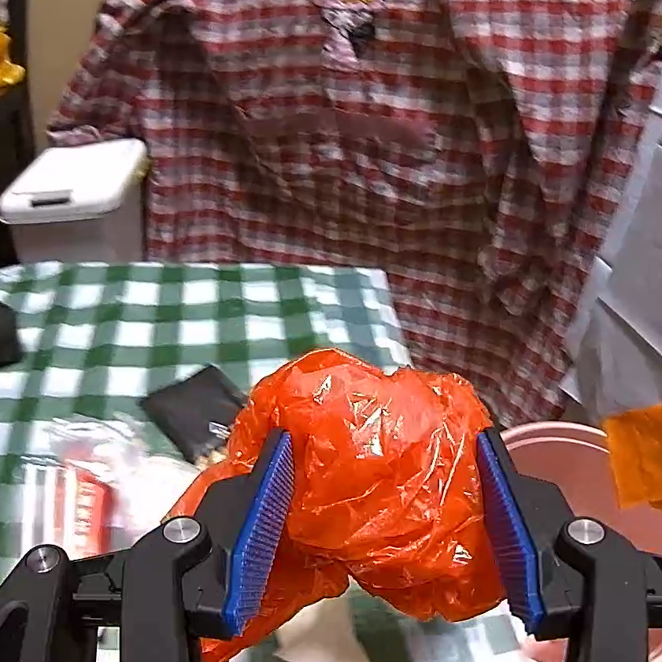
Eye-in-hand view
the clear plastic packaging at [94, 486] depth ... 10 inches.
